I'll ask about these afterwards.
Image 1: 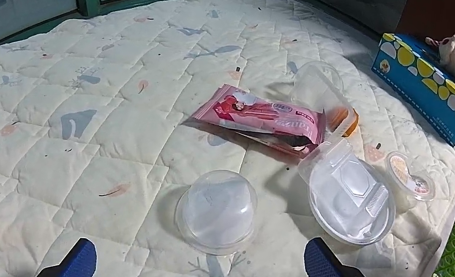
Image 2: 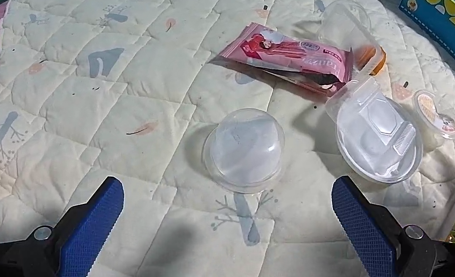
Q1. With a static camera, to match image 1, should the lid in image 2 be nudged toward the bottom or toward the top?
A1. toward the bottom

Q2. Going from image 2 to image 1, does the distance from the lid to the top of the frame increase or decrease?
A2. increase

